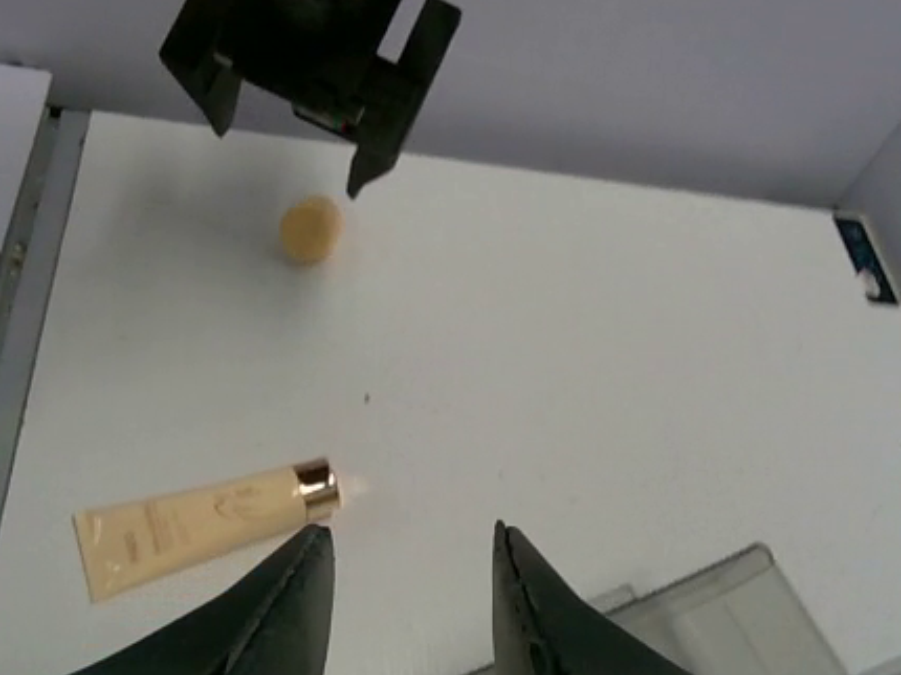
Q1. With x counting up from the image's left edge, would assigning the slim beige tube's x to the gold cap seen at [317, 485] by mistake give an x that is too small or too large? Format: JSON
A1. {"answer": "too small"}

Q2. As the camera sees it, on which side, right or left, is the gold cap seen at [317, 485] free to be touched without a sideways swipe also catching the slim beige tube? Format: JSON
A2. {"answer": "right"}

